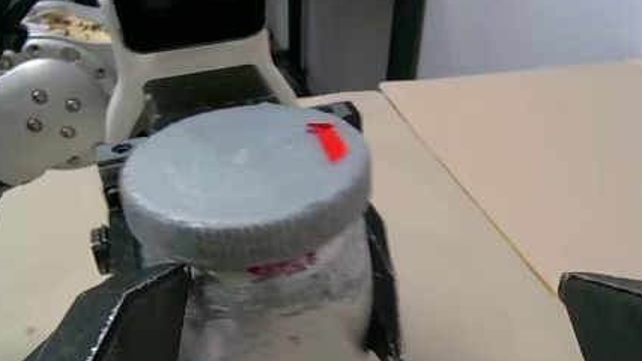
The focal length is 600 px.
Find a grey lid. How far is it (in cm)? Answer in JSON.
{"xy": [235, 188], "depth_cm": 10.7}
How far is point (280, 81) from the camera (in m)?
0.182
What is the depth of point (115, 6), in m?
0.147
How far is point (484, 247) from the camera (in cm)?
46.8
